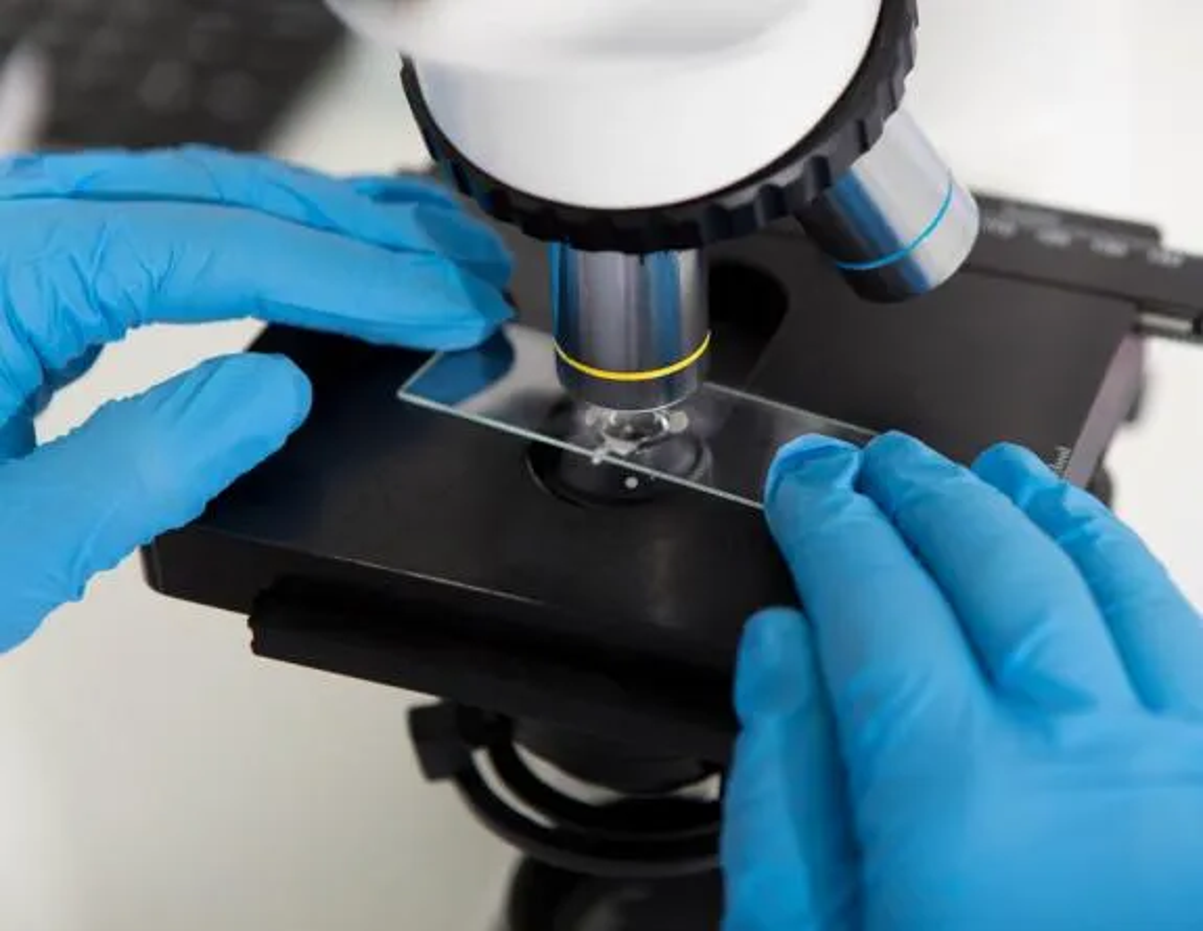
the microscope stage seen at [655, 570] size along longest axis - 15.4cm
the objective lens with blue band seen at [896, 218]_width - 2.4cm
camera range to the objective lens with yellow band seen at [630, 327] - 36.0cm
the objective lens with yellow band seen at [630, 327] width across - 2.6cm
